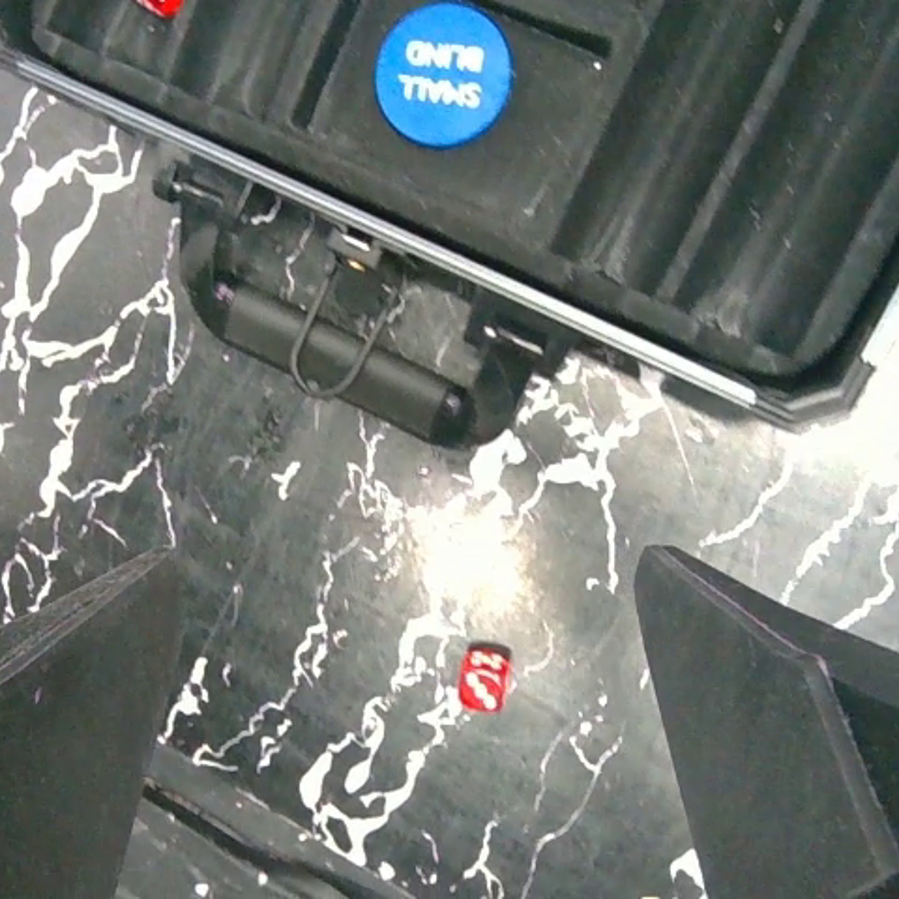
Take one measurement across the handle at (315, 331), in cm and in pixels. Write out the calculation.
Actual span ≈ 13.7 cm
Opposite edges: (182, 278), (516, 411)
Span in pixels = √((516 − 182)² + (411 − 278)²) = 360 px
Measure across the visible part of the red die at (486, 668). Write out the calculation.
Actual span ≈ 2.5 cm
Opposite edges: (479, 710), (490, 645)
Span in pixels = √((490 − 479)² + (710 − 645)²) = 66 px
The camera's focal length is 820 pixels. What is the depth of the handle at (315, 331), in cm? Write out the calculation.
Distance from the camera = focal length × actual span ÷ span in pixels = 820 × 13.7 ÷ 360 = 31.2 cm
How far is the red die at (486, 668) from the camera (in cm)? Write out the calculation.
Distance from the camera = focal length × actual span ÷ span in pixels = 820 × 2.5 ÷ 66 = 31.1 cm
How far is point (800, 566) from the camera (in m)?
0.296
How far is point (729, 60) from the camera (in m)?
0.266
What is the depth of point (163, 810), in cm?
35.6
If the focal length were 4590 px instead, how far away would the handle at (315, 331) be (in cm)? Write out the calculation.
Distance from the camera = focal length × actual span ÷ span in pixels = 4590 × 13.7 ÷ 360 = 174.7 cm
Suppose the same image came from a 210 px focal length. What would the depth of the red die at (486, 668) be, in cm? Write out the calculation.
Distance from the camera = focal length × actual span ÷ span in pixels = 210 × 2.5 ÷ 66 = 8.0 cm
